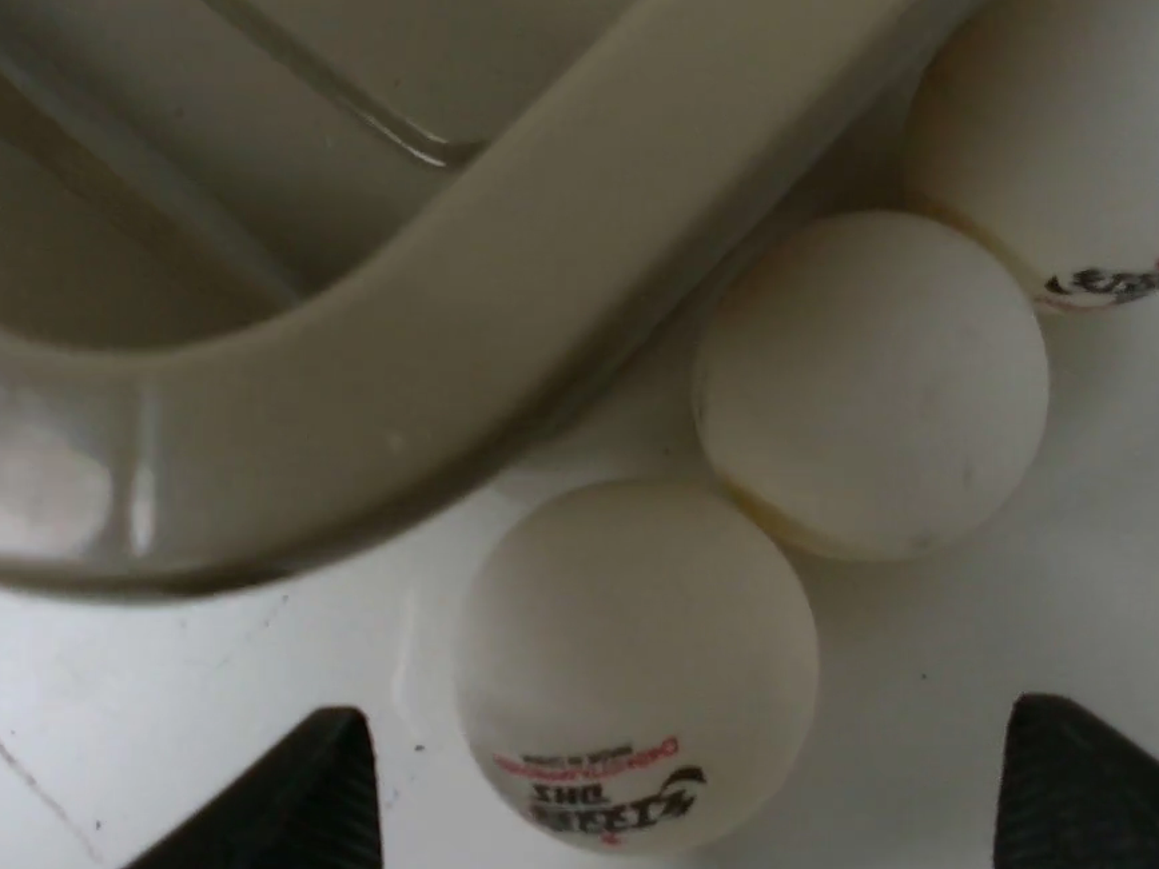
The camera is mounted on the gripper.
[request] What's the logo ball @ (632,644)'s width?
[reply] That'd be about 3.8 cm.
